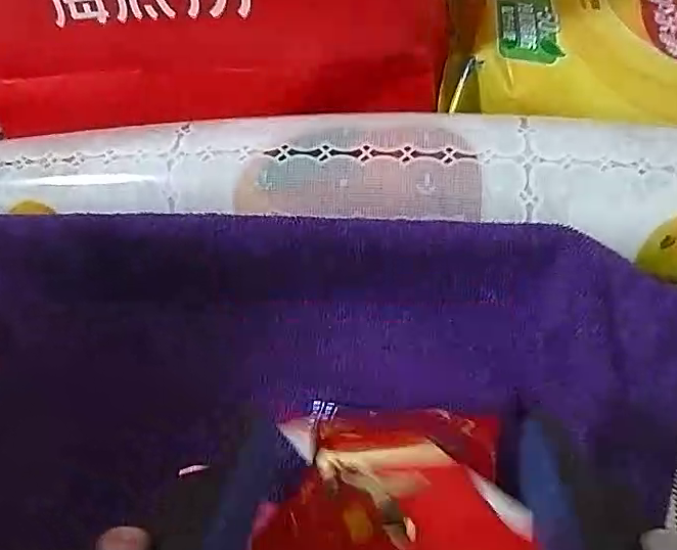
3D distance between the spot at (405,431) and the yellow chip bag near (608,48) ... 18.7 centimeters.
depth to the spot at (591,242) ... 18.8 centimeters.
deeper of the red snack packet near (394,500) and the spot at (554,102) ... The spot at (554,102).
